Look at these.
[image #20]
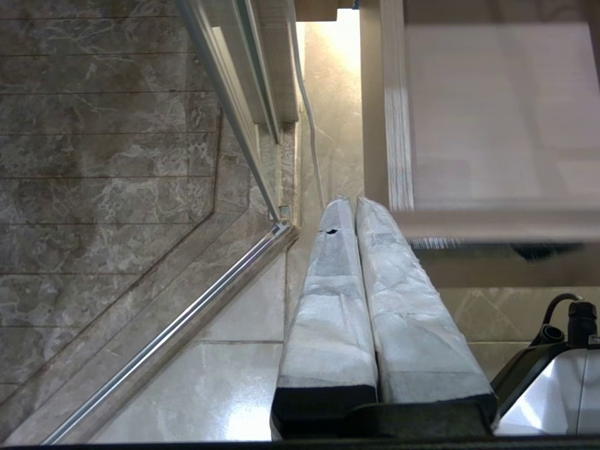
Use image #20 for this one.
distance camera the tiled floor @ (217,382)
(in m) approximately 0.571 m
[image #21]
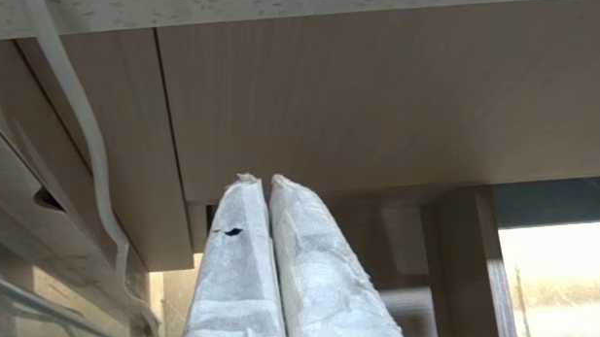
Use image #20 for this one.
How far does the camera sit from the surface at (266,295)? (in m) approximately 0.608 m
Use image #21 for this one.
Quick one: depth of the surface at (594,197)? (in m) approximately 0.829 m
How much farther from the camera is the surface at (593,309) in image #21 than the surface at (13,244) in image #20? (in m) 0.160 m
